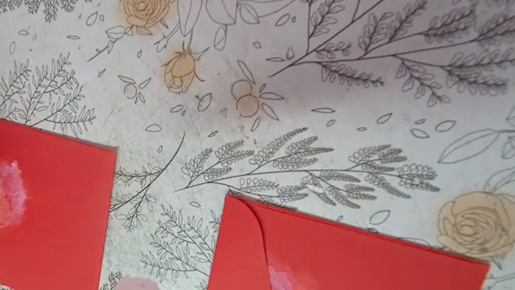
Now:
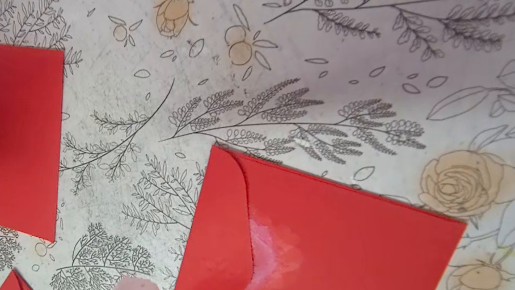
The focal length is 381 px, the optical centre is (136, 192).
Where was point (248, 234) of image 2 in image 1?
[268, 280]
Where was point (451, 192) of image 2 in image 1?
[470, 233]
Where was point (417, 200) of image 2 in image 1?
[436, 242]
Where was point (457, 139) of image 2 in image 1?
[471, 181]
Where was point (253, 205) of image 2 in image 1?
[271, 251]
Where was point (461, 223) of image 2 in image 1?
[484, 264]
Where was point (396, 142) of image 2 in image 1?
[409, 186]
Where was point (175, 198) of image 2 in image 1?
[193, 246]
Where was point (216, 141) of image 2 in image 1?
[230, 190]
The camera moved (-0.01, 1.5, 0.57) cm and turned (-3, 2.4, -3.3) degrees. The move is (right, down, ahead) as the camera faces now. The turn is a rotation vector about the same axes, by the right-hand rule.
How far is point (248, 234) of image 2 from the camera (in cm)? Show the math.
Same point in image 1: (268, 280)
Lens distortion: small, but non-square pixels can throw off triangulation
Estimated depth ≈ 19.3 cm
